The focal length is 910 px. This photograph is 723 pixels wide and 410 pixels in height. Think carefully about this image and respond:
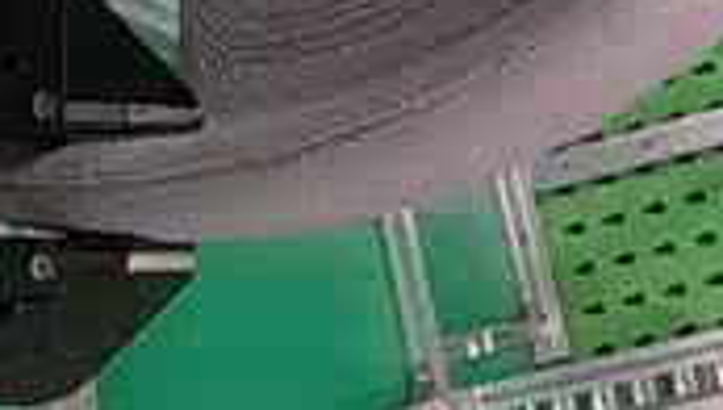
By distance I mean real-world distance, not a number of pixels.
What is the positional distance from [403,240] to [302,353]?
0.180 metres

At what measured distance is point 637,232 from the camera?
103.6 cm

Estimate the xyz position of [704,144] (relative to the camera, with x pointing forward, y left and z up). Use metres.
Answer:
(0.987, -0.393, 0.070)

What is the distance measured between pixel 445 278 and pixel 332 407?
0.951ft

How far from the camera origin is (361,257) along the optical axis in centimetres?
63.4

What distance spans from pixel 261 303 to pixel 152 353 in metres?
0.103

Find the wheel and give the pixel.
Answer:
(503, 98)

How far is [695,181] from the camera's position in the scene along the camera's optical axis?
3.329 feet

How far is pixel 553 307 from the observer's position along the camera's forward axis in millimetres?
1046

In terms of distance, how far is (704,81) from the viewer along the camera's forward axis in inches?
40.24

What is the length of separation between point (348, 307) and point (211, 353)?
17.2cm

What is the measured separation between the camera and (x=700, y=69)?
3.387 ft

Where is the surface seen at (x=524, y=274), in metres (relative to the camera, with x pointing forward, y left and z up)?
(1.045, -0.191, -0.081)

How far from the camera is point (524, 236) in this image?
3.439 feet

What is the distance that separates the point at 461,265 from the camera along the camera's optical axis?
2.801 ft
